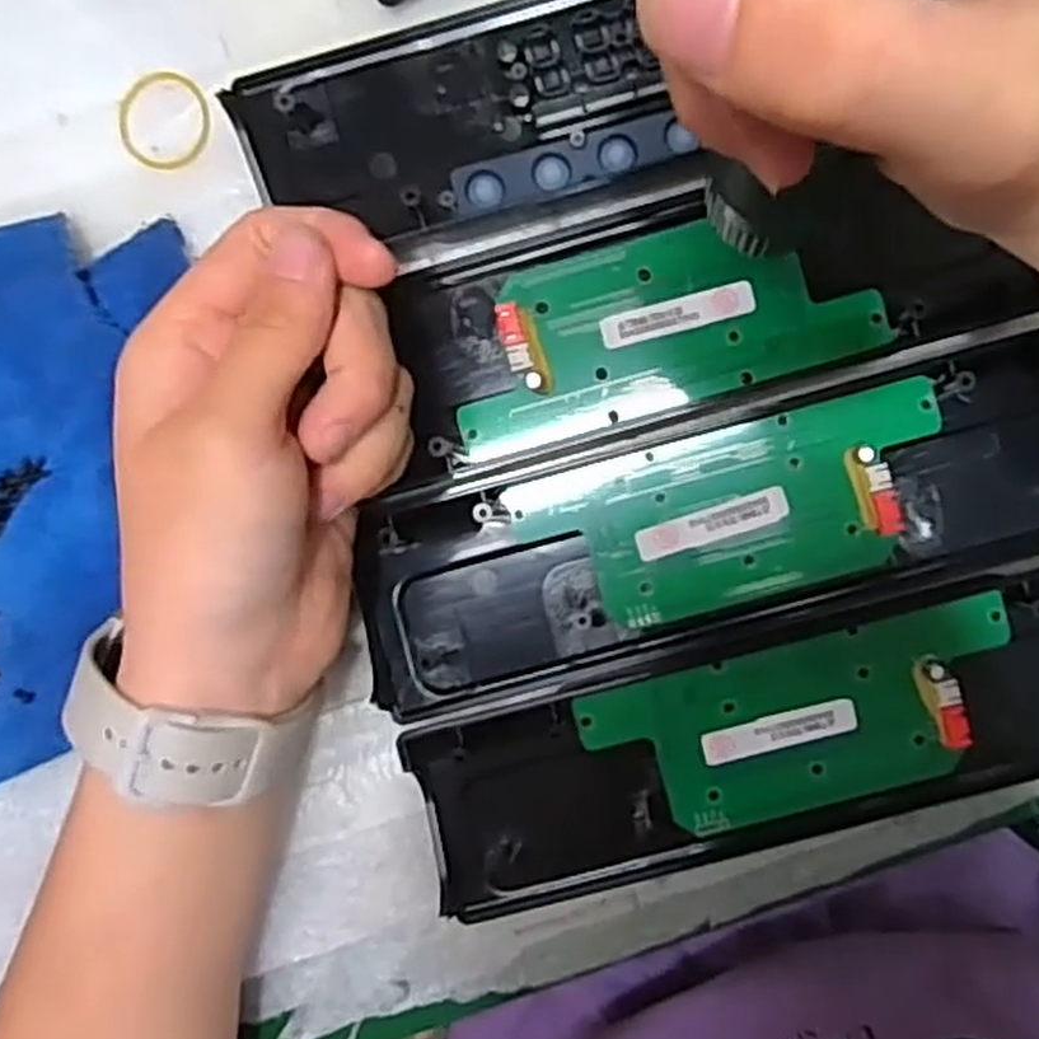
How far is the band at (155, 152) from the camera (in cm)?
30.8
